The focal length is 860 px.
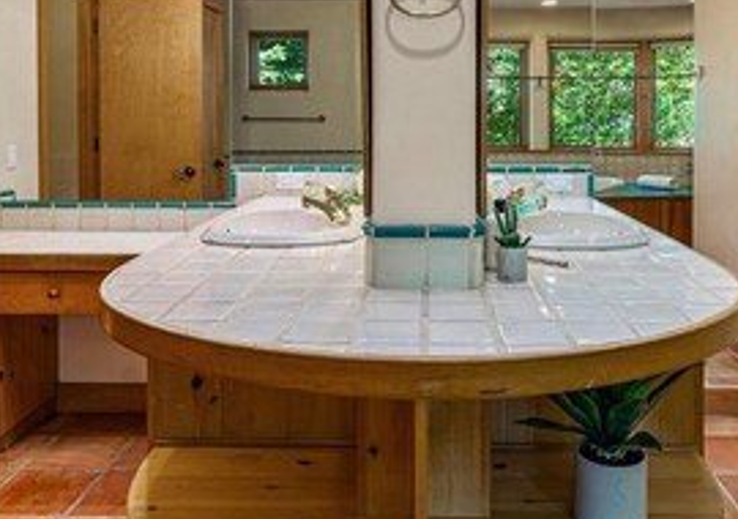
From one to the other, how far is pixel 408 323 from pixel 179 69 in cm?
233

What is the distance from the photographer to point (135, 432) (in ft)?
11.5

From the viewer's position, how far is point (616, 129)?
340 cm

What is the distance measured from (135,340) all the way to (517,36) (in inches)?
91.6

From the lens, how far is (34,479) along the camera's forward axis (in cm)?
308

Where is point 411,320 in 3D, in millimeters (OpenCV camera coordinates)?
(81, 104, 1565)

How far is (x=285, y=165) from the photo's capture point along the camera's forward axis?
11.6 feet

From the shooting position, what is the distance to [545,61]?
11.1 feet

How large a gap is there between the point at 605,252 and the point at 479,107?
0.66m

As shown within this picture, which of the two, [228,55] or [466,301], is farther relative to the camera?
[228,55]

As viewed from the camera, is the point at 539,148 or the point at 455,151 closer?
the point at 455,151

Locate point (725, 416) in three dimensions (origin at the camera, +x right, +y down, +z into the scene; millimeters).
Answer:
(1452, 626, 3481)

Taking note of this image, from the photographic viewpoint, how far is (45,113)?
363 centimetres

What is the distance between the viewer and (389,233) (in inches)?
71.3

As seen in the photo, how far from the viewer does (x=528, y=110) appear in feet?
11.2

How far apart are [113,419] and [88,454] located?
0.36 metres

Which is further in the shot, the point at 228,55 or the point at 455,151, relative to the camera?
the point at 228,55

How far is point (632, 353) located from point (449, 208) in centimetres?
55

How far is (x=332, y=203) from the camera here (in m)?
2.71

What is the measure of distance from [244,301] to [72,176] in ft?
7.28

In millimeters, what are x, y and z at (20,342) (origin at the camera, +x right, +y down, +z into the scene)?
(-1278, 290, 3352)
